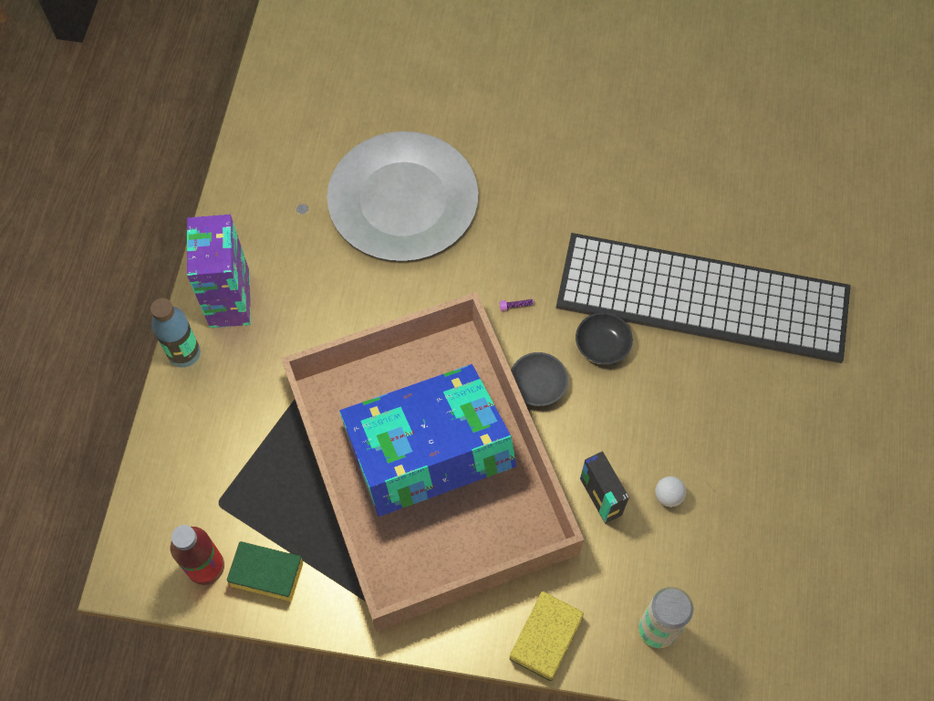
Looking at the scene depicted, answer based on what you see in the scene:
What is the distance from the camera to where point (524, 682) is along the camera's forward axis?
5.351 ft

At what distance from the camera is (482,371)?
5.963ft

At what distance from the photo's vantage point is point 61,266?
280.3 cm

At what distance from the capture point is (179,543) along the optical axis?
155.8 cm

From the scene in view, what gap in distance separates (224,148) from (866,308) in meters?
1.044

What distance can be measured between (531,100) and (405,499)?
2.443 ft

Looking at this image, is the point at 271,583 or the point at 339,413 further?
the point at 339,413

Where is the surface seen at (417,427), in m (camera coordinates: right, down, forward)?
(-0.068, 0.106, 1.683)

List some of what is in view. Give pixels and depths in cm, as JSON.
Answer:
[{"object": "sponge", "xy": [546, 635], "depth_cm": 163.1}, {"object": "bolt", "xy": [514, 304], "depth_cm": 185.6}]

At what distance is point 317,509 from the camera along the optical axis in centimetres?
173.0

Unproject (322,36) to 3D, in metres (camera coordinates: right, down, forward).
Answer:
(-0.246, -0.535, 2.081)

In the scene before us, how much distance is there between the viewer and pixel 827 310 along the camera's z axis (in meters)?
1.844

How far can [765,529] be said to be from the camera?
1719mm

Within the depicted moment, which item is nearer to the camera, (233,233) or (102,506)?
(233,233)

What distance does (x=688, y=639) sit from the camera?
5.430 feet

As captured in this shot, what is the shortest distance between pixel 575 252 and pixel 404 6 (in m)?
0.565

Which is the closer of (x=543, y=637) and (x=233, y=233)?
(x=543, y=637)

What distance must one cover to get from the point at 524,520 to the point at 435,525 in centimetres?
12.5
